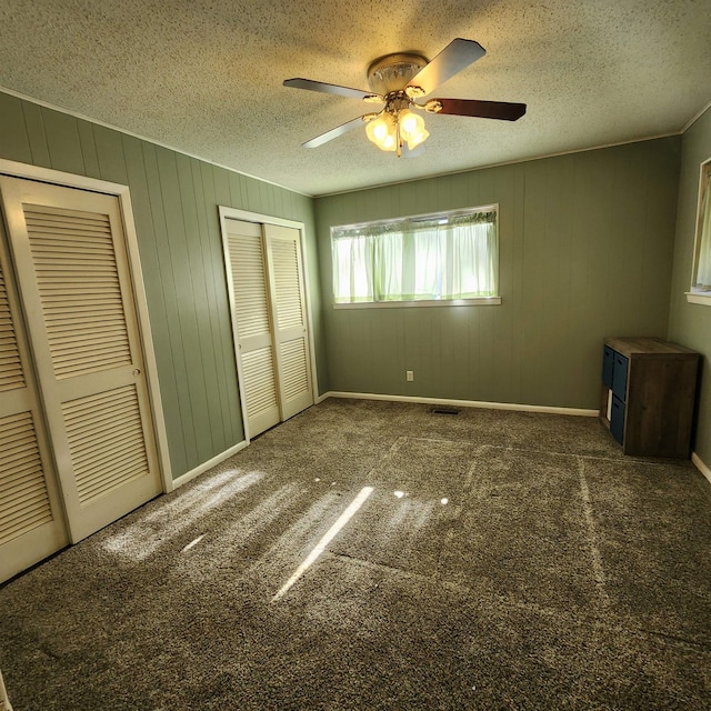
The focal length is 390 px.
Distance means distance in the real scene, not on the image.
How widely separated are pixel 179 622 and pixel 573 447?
3.01 m

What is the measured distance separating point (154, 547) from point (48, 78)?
251 cm

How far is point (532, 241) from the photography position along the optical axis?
3.82m

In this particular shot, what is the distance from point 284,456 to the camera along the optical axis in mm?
3400

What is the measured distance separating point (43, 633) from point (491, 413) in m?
3.74

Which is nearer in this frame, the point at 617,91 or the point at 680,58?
the point at 680,58

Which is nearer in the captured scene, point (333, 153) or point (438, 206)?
point (333, 153)

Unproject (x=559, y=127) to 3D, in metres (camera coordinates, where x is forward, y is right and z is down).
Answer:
(2.93, 1.53, -1.72)

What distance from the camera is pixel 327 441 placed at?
365 centimetres

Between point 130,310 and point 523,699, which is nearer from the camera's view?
point 523,699

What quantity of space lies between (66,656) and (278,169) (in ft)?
11.7

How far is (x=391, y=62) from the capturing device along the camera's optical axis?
6.20 feet

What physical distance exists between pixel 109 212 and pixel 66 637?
2.29 m

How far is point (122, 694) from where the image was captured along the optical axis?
4.65 feet

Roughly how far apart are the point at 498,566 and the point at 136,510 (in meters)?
2.33

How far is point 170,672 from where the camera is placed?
1.49m

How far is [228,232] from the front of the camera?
137 inches

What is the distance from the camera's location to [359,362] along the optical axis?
489 cm

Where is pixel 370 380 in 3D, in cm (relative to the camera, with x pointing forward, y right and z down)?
(487, 19, 31)

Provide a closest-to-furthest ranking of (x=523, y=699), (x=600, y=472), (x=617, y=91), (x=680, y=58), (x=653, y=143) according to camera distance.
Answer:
1. (x=523, y=699)
2. (x=680, y=58)
3. (x=617, y=91)
4. (x=600, y=472)
5. (x=653, y=143)

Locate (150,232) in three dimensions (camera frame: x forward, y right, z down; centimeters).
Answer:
(275, -145, -87)

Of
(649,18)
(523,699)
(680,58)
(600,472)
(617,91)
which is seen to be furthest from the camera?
(600,472)

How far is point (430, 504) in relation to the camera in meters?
2.51
